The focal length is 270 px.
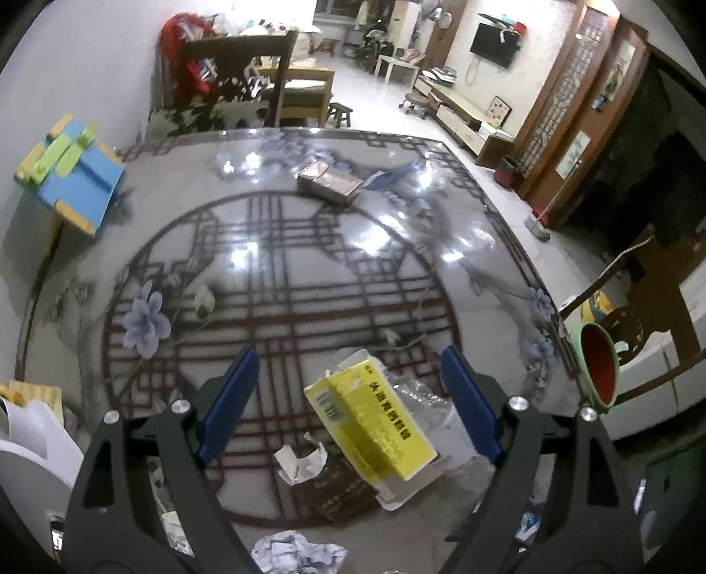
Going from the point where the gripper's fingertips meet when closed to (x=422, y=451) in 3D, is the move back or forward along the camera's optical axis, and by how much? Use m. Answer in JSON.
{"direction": "forward", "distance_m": 0.051}

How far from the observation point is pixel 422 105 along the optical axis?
108.86 inches

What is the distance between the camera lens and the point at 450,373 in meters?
0.097

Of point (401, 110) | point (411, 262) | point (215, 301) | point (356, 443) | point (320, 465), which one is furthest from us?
point (401, 110)

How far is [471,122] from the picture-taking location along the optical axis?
7.554 ft

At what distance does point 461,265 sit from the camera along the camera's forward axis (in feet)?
1.244

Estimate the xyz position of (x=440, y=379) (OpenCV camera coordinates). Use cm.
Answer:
(9.8, 11.2, 27.2)

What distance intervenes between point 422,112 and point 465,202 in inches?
122.23

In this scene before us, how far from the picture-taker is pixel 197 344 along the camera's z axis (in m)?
0.242

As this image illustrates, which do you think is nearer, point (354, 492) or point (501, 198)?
point (354, 492)

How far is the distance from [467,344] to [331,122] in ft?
7.856

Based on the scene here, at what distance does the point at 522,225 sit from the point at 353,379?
2.254 meters

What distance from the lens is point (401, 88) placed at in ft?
11.676

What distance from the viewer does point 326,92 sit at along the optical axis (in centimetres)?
166.3

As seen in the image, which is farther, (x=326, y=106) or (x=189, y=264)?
(x=326, y=106)

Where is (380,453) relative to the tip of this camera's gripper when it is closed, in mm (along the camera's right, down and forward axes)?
(25, 115, 65)

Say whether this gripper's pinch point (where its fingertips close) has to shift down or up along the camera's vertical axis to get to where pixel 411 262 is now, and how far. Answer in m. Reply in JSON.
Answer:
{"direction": "up", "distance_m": 0.056}

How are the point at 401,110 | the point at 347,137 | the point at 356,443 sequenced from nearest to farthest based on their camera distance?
the point at 356,443, the point at 347,137, the point at 401,110

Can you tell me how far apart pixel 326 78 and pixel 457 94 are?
7.178ft

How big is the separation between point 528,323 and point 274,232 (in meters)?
0.391

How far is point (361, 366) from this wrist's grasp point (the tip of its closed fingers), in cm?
9.1

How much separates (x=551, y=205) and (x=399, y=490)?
243.3 centimetres

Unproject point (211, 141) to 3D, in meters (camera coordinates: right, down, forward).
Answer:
(-0.287, -0.280, 0.454)

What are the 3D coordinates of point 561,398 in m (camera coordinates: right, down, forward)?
(0.307, 0.176, 0.277)

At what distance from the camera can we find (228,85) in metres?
0.685

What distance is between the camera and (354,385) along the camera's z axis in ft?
0.666

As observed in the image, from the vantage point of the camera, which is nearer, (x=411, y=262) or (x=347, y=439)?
(x=347, y=439)
